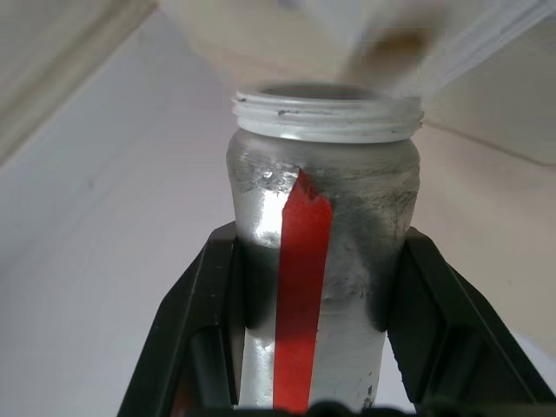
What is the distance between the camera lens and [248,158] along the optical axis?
0.068 meters

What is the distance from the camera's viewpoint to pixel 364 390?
3.60 inches

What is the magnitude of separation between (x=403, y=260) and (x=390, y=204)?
18 mm

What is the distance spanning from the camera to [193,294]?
6.5cm

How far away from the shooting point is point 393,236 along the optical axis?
0.071 m

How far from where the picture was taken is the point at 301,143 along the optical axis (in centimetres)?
6.3

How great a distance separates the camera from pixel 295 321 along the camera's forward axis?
7.5 centimetres

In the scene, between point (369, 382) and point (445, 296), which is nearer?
point (445, 296)

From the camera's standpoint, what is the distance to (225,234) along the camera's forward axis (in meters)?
0.083

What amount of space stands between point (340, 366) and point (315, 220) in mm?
41

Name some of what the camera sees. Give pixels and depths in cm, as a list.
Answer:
- jar (347, 217): 6.4 cm

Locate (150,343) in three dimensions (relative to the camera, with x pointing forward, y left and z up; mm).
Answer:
(61, 23, -24)

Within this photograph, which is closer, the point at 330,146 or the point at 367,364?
the point at 330,146

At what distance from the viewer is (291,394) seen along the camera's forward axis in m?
0.084

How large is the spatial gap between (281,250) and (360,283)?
0.061ft

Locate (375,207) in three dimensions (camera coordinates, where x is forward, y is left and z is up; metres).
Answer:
(0.065, -0.018, 0.001)
